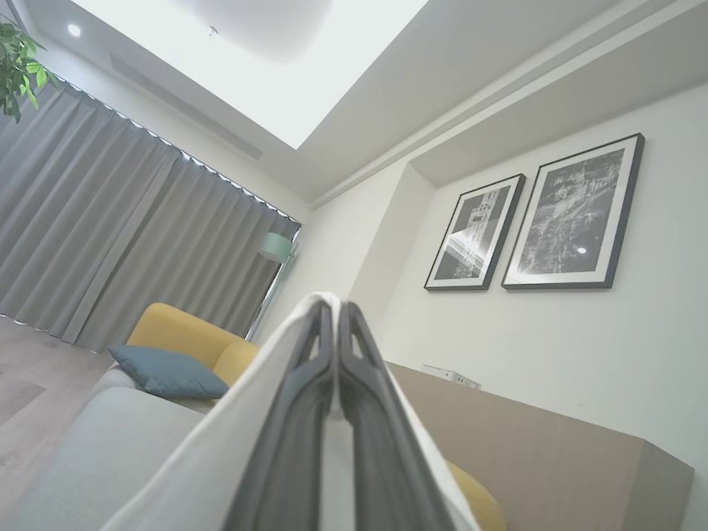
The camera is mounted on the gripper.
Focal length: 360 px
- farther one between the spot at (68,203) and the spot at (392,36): The spot at (68,203)
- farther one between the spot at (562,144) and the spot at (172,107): The spot at (172,107)
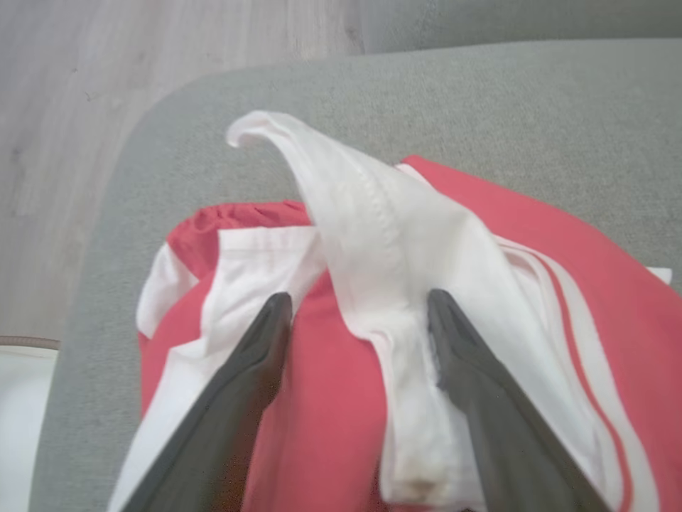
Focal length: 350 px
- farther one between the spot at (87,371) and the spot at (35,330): The spot at (35,330)
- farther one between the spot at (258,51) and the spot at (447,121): The spot at (258,51)
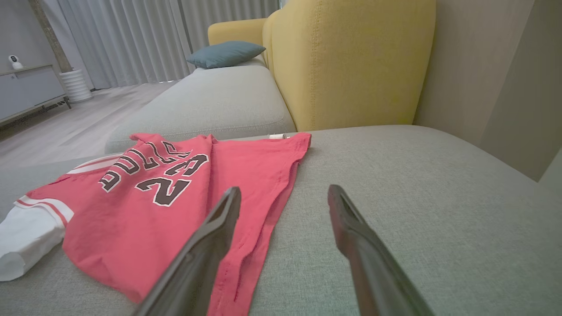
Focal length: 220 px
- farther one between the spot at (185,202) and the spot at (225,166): The spot at (225,166)
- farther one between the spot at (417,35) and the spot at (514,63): The spot at (417,35)
